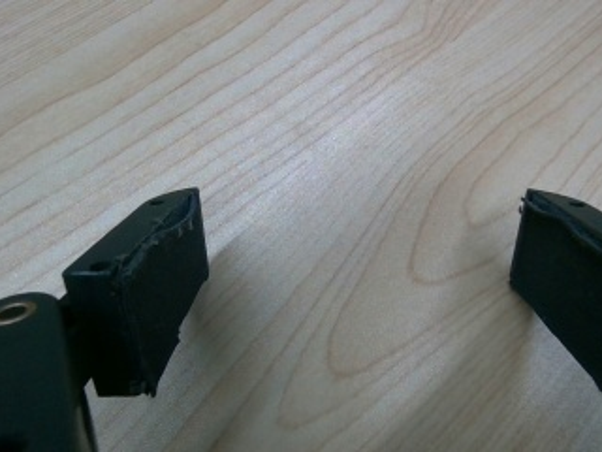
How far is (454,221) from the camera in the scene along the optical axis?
0.348 feet

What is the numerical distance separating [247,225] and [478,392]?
0.226 ft

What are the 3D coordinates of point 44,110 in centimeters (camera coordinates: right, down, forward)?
(-7.8, -3.5, 12.9)

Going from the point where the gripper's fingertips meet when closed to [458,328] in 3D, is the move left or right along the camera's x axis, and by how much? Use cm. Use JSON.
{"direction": "right", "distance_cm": 2.5}

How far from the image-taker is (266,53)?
0.442 ft

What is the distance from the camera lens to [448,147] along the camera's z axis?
11.6cm

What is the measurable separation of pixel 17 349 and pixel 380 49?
12.4 centimetres

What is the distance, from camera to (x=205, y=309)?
0.329 feet

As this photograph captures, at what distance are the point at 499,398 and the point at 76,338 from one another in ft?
0.277

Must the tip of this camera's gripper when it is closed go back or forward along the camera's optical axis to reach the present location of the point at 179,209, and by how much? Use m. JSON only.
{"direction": "back", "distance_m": 0.026}

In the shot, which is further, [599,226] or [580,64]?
[580,64]

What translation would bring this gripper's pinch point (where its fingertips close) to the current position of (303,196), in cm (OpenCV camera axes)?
(-1.2, -0.3, 0.5)

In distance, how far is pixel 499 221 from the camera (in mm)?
105

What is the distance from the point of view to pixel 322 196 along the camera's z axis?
0.111 m

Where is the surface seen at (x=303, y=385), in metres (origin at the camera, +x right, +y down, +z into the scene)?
(0.001, 0.036, 0.092)

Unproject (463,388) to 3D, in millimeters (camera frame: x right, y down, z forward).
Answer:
(37, 37, 89)

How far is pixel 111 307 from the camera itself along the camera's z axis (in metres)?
0.062

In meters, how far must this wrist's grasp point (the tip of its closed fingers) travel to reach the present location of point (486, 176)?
0.041

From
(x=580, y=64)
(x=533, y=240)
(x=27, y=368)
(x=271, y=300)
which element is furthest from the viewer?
(x=580, y=64)

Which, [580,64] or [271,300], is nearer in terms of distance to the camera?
[271,300]

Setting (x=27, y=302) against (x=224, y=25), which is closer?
(x=27, y=302)

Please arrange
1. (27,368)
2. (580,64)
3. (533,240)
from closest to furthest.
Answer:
(27,368) → (533,240) → (580,64)

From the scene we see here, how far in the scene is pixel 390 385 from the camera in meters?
0.090

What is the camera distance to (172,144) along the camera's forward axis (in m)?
0.121

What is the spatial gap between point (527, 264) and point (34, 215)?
0.403 feet

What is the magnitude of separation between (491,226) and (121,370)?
0.298 feet
